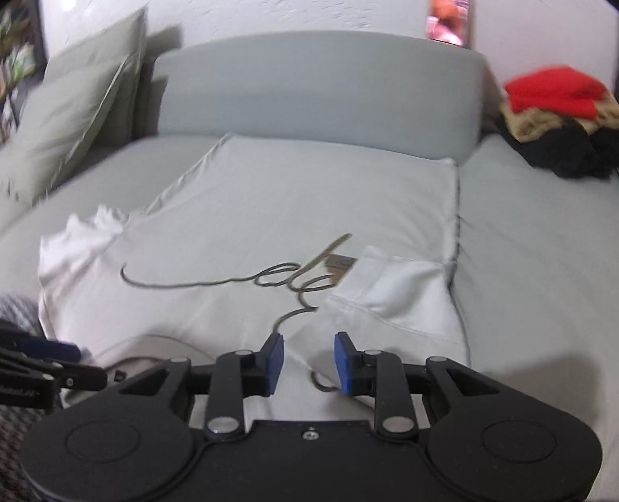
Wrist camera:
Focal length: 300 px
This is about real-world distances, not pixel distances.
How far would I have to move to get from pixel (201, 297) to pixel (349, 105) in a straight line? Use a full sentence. The vector from pixel (201, 297) to pixel (349, 105) has a length of 44.4 cm.
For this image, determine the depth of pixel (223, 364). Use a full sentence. The distance from the camera to pixel (223, 364) comes out to 8.4 cm.
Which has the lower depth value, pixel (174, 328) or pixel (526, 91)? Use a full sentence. In the depth comparison of pixel (174, 328) and pixel (526, 91), the closer one is pixel (174, 328).
